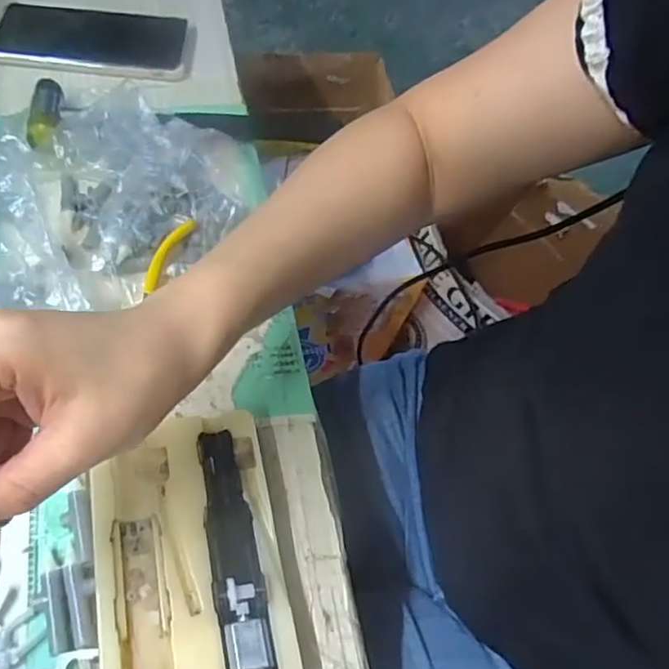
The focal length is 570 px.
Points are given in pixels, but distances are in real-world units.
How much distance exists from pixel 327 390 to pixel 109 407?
0.332m

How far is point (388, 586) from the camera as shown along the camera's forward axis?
422mm

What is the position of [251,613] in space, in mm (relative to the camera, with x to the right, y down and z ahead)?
(-41, 129, 260)

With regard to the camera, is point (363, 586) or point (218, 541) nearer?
point (218, 541)

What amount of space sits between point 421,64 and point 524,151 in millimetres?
1714

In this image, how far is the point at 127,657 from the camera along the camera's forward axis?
24.3 cm

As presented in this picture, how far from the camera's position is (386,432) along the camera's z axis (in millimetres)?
438

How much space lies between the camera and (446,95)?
1.020 ft

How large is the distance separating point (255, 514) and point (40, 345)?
15.0 centimetres

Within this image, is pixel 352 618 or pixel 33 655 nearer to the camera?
pixel 33 655

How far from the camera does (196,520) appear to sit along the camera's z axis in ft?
0.901

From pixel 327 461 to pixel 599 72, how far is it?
220 millimetres

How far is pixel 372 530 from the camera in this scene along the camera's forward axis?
0.448 metres

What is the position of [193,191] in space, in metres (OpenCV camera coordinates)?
(-0.100, -0.097, 0.380)

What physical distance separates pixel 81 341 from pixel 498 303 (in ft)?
2.164

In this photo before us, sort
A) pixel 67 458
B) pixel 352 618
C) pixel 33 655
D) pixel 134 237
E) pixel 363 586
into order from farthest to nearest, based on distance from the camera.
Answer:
1. pixel 363 586
2. pixel 134 237
3. pixel 352 618
4. pixel 33 655
5. pixel 67 458

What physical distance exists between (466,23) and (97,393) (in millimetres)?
2011

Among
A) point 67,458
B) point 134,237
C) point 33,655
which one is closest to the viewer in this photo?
point 67,458

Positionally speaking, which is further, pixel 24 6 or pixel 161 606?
pixel 24 6

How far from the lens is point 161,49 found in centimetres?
50.5

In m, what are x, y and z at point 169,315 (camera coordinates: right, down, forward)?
(-0.067, -0.007, 0.218)

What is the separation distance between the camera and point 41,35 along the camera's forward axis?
0.468m

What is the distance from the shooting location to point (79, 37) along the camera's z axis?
1.573ft
